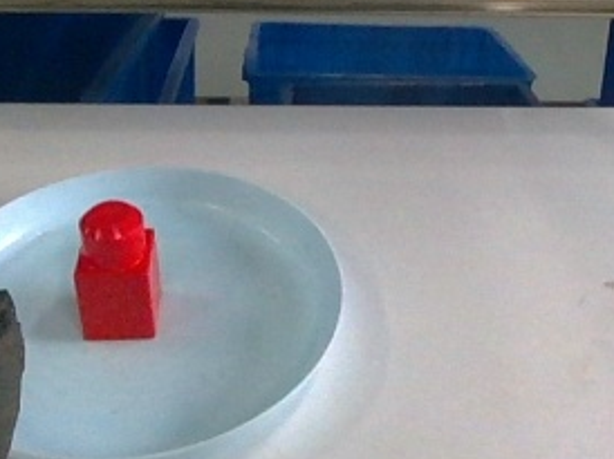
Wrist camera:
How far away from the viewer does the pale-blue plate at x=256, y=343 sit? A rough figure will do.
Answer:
15in
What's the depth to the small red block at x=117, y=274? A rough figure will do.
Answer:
15in
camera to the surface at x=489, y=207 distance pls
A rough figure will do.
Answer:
19in
